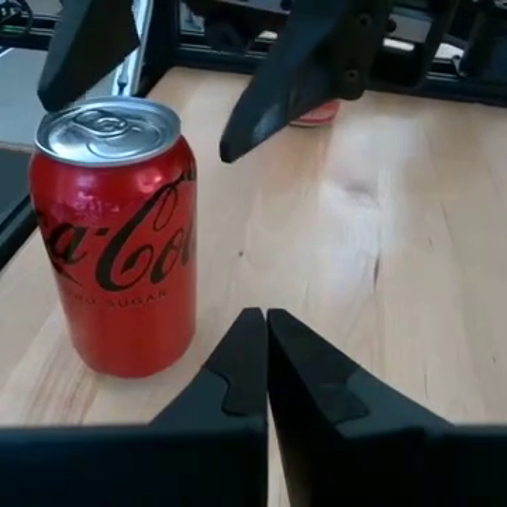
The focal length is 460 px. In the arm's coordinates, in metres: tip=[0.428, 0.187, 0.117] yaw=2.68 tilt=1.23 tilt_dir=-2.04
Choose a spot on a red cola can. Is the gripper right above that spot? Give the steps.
Red cola can: pixel (113, 164)
Going straight down, the gripper lands: below the picture
Gap right in the picture ≈ -0.047 m
Gap up in the picture ≈ 0.065 m
Picture right, in the arm's axes = (cos(yaw), sin(yaw)) = (cos(2.68), sin(2.68)) = (-0.895, 0.445)
Picture up, in the arm's axes = (-sin(yaw), cos(yaw)) = (-0.445, -0.895)
Move = gap right × picture right + gap up × picture up = -0.047 × (-0.895, 0.445) + 0.065 × (-0.445, -0.895) = (0.013, -0.079) m
Goal = tip + move = (0.428, 0.187) + (0.013, -0.079) = (0.441, 0.108) m
Distance to move = √(0.013² + (-0.079)²) = 0.080 m
Lined up (within 0.02 m)? 0.080 ≥ 0.02, so no
